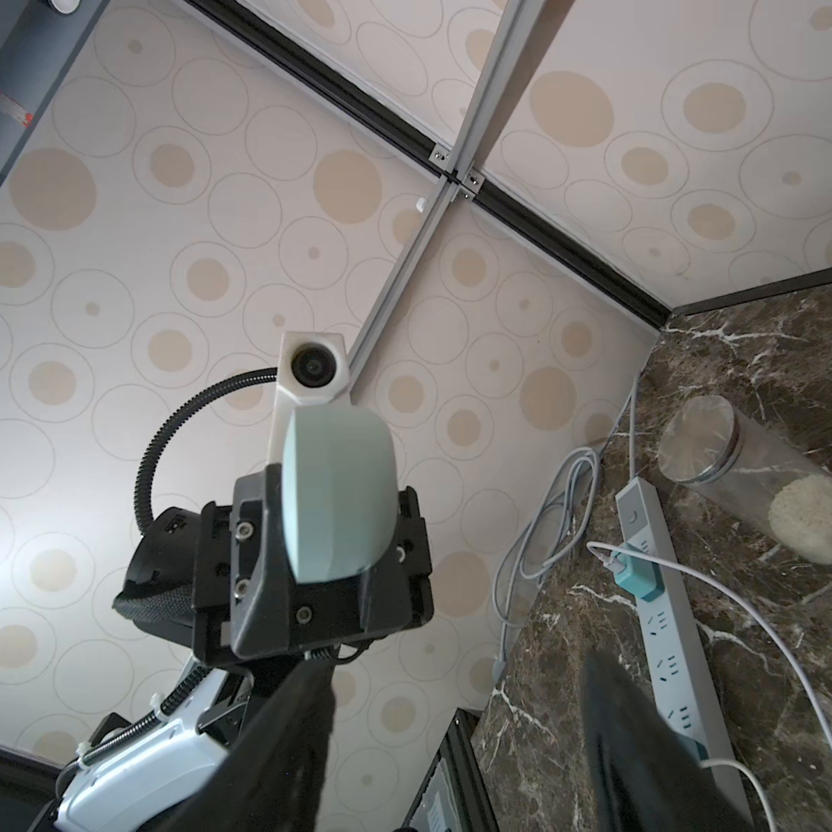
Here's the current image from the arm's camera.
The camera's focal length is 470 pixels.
Horizontal direction the grey lid must be moved in the image to align with the gripper: left.
In image coordinates, the power strip lies on the following side of the gripper: right.
Looking at the image, the grey lid is positioned relative to the power strip in this vertical direction: up.
